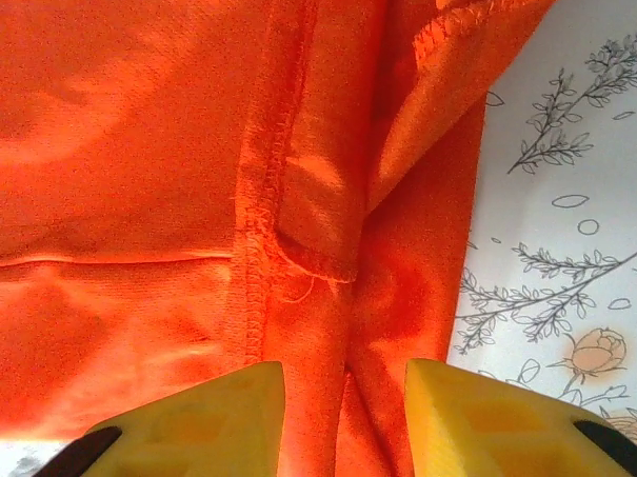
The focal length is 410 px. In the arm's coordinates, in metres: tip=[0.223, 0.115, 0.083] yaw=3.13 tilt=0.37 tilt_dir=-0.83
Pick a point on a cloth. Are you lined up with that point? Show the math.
Cloth: pixel (197, 171)
Where the gripper would land: (388, 287)
Gap right in the picture ~ -0.069 m
Gap up in the picture ~ 0.045 m
Picture right, in the arm's axes = (cos(yaw), sin(yaw)) = (cos(3.13), sin(3.13)) = (-1.000, 0.012)
Picture up, in the arm's axes = (-sin(yaw), cos(yaw)) = (-0.012, -1.000)
Move = gap right * picture right + gap up * picture up = -0.069 * (-1.000, 0.012) + 0.045 * (-0.012, -1.000) = (0.068, -0.046) m
Target = tip + move = (0.223, 0.115) + (0.068, -0.046) = (0.291, 0.069) m
Distance to move = sqrt(0.068**2 + (-0.046)**2) = 0.082 m
Lined up (within 0.02 m)? 0.082 >= 0.02, so no
